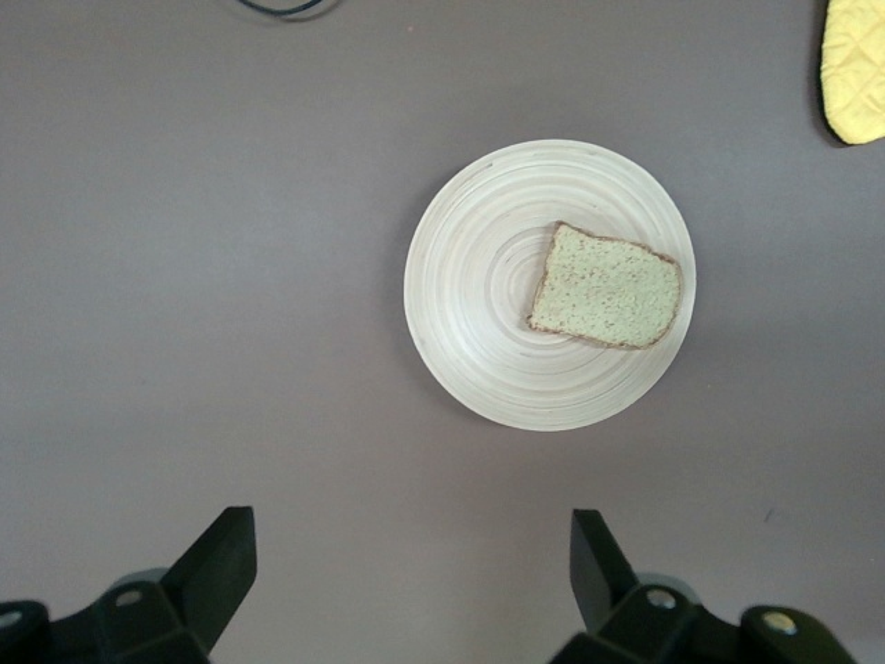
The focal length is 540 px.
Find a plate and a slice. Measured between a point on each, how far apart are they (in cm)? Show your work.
Plate: at (474, 266), depth ≈ 57.5 cm
Slice: at (610, 291), depth ≈ 55.8 cm
Offset across the image ≈ 14.3 cm
Depth offset = 57.5 − 55.8 = 1.7 cm
Straight-line distance = √(offset across the image² + depth offset²) = √(14.3² + 1.7²) = 14.4 cm
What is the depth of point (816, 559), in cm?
63.9
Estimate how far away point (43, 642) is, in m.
0.10
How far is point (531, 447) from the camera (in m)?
0.63
